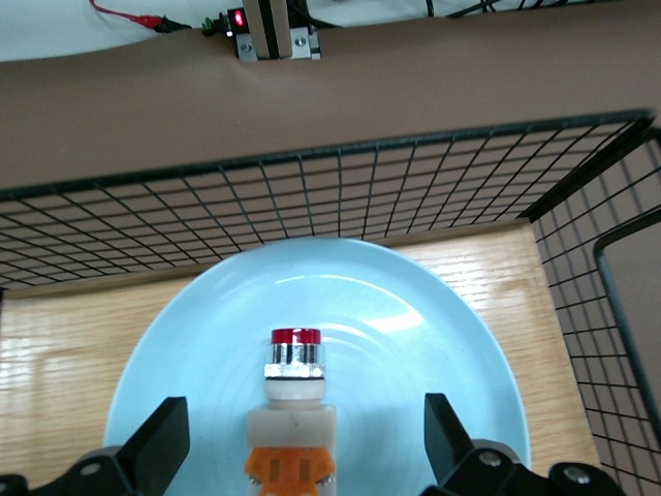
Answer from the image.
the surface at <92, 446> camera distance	19 centimeters
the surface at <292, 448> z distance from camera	17 centimeters
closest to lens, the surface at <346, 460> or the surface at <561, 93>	the surface at <346, 460>
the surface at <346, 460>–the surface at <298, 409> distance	4 centimeters
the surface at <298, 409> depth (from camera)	18 centimeters
